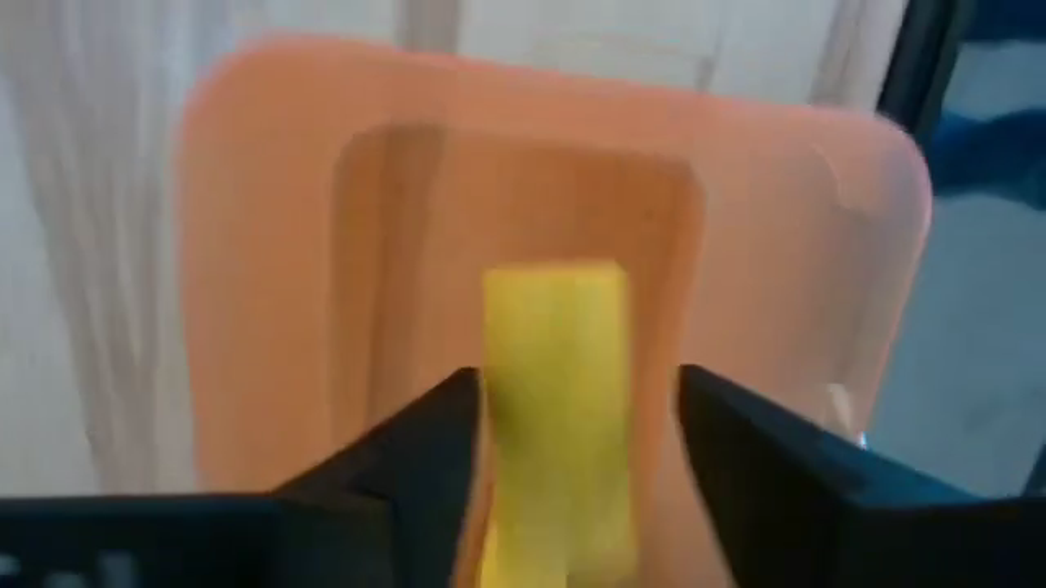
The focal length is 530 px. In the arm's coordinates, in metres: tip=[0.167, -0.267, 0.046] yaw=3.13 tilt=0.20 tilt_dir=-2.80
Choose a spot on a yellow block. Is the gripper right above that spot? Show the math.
Yellow block: at (556, 407)
Where the gripper would land: (576, 392)
Offset right in the picture ≈ -0.007 m
Offset up in the picture ≈ 0.004 m
Picture right, in the arm's axes = (cos(yaw), sin(yaw)) = (cos(3.13), sin(3.13)) = (-1.000, 0.012)
Picture up, in the arm's axes = (-sin(yaw), cos(yaw)) = (-0.012, -1.000)
Move = offset right × picture right + offset up × picture up = -0.007 × (-1.000, 0.012) + 0.004 × (-0.012, -1.000) = (0.007, -0.004) m
New position = tip + move = (0.167, -0.267) + (0.007, -0.004) = (0.174, -0.271) m
Length of the move = √(0.007² + (-0.004)²) = 0.008 m
Lined up (within 0.02 m)? 0.008 < 0.02, so yes
